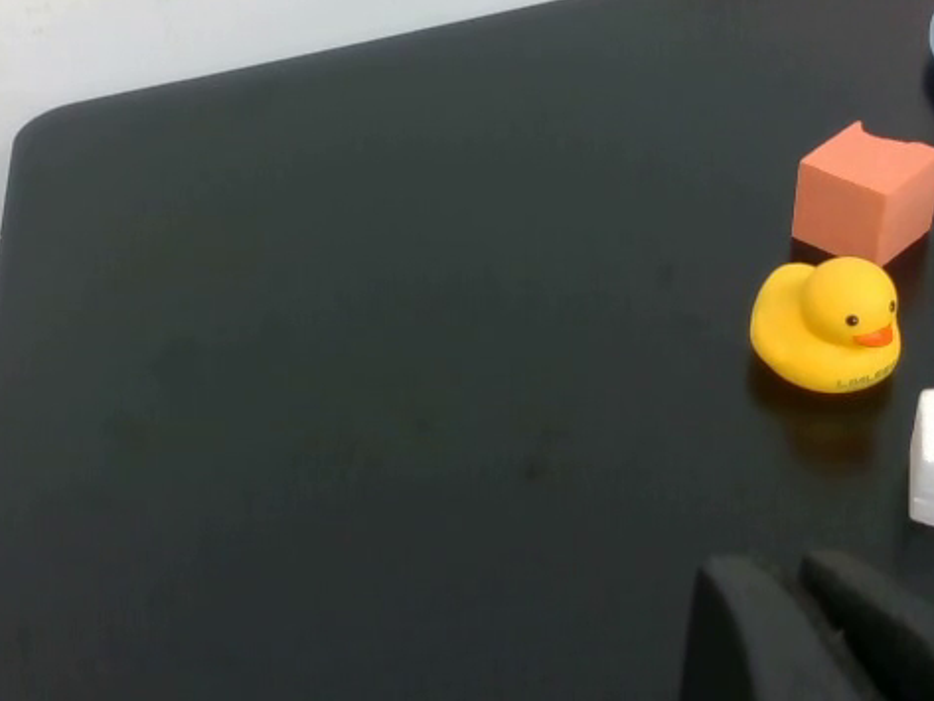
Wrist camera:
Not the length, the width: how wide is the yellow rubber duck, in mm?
51 mm
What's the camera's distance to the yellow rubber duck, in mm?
429 mm
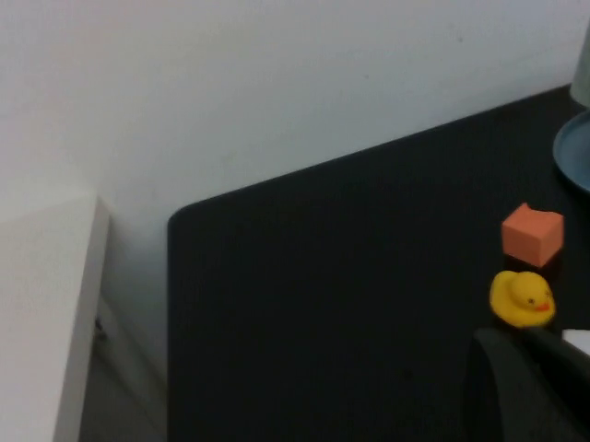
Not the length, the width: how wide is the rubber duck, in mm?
53 mm
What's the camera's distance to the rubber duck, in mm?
473 mm
